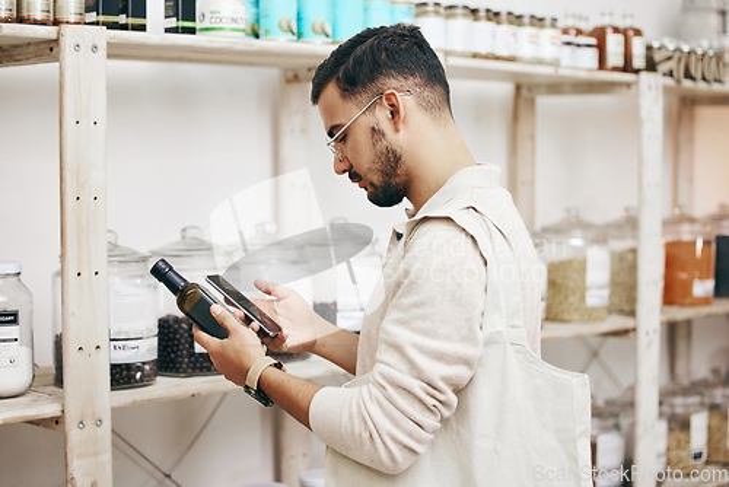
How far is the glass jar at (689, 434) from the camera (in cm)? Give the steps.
Opposite edges: (682, 393), (685, 475)
Actual span ≈ 23.8 cm
Span in the image = sqrt((685 - 682)^2 + (475 - 393)^2) = 82 px
Focal length ≈ 920 px
Depth = focal length * actual span / span in the image = 920 * 23.8 / 82 = 267.0 cm
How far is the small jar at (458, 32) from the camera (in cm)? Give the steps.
Opposite edges: (458, 5), (460, 52)
Actual span ≈ 10.6 cm
Span in the image = sqrt((460 - 458)^2 + (52 - 5)^2) = 47 px
Depth = focal length * actual span / span in the image = 920 * 10.6 / 47 = 207.5 cm
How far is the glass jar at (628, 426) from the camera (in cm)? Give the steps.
Opposite edges: (630, 385), (661, 472)
Actual span ≈ 26.0 cm
Span in the image = sqrt((661 - 630)^2 + (472 - 385)^2) = 92 px
Depth = focal length * actual span / span in the image = 920 * 26.0 / 92 = 260.0 cm
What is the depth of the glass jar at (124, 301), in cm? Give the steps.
Opposite edges: (111, 230), (111, 389)
Actual span ≈ 28.9 cm
Span in the image = 389 - 230 = 159 px
Depth = focal length * actual span / span in the image = 920 * 28.9 / 159 = 167.2 cm
